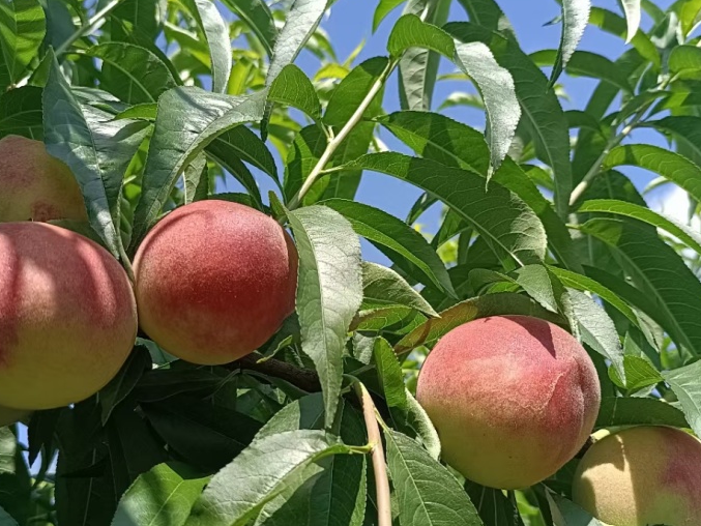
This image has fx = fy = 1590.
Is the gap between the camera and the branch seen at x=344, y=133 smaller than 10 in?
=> No.
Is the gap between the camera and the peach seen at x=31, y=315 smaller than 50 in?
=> Yes.
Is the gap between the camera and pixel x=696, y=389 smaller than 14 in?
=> No.
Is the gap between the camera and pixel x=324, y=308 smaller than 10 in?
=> No.
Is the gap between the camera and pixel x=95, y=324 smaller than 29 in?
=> Yes.
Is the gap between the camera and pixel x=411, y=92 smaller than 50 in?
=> Yes.
